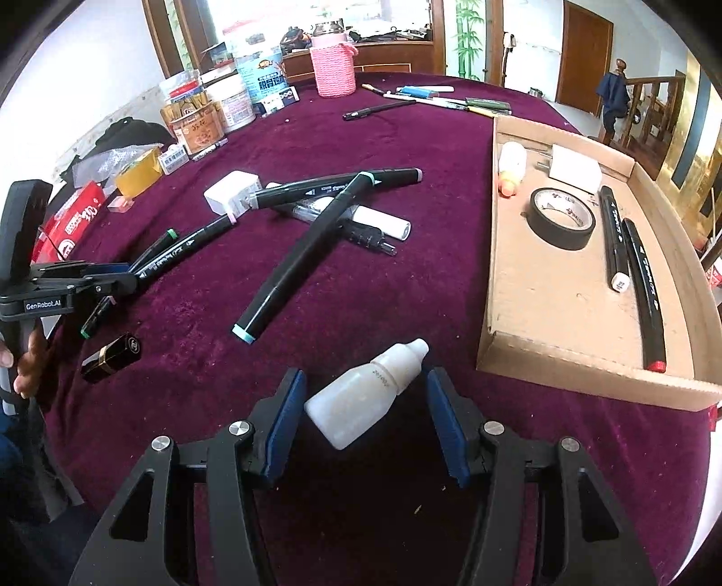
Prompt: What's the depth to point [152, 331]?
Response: The distance between the lens and point [152, 331] is 168 millimetres.

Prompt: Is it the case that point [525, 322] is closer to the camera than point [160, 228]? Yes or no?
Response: Yes.

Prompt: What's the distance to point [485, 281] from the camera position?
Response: The depth at point [485, 281] is 161 millimetres.

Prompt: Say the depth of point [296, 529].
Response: From the viewpoint of this photo, point [296, 529] is 94 millimetres away.

